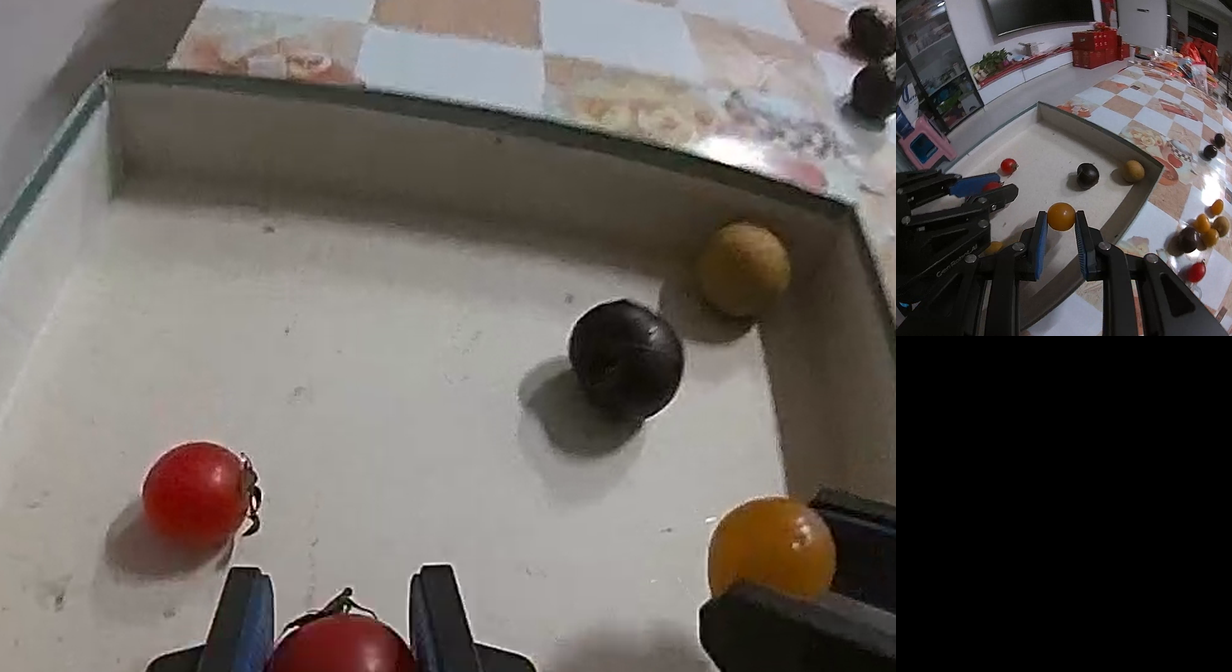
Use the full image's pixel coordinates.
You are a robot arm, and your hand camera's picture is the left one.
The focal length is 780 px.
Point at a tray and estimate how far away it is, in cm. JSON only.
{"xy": [828, 286], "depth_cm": 18.3}
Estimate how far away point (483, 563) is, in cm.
15.3
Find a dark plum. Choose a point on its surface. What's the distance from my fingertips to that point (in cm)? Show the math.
Where the fingertips would meet: at (341, 593), depth ~ 13.1 cm
Dark plum: at (626, 358), depth ~ 15.8 cm
Forward = object depth - fingertip depth = 15.8 - 13.1 = 2.7 cm
Right of the fingertips ~ 6.1 cm
Down from the fingertips ~ -4.2 cm
Distance = sqrt(forward**2 + right**2 + down**2) = sqrt(2.7**2 + 6.1**2 + (-4.2)**2) = 7.9 cm
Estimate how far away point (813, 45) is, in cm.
29.1
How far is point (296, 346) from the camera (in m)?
0.18
